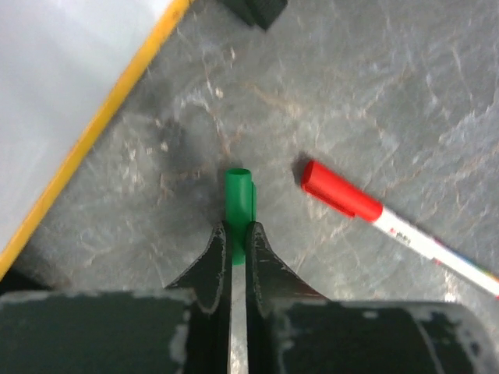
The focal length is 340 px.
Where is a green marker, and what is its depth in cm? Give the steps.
Pixel: (241, 188)
Edges: (240, 168), (240, 263)
Size in pixels = 263 - 168 = 95 px
Physical size ≈ 4.0 cm
Distance from the camera = focal length · physical size / size in pixels = 340 · 4.0 / 95 = 14.3 cm
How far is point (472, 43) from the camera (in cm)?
14.5
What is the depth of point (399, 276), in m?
0.179
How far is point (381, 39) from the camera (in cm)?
13.9
